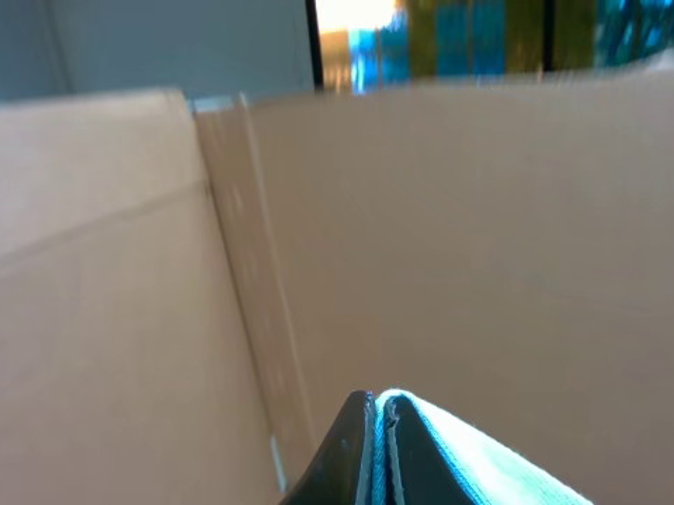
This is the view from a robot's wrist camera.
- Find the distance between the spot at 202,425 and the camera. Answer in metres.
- about 0.727 m
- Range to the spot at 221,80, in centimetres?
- about 232.1 cm
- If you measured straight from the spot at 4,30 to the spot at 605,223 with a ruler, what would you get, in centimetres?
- about 280.4 cm
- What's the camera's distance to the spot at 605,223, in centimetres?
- about 49.9 cm
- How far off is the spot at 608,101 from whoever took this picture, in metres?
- about 0.453 m
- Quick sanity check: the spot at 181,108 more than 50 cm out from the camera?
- yes
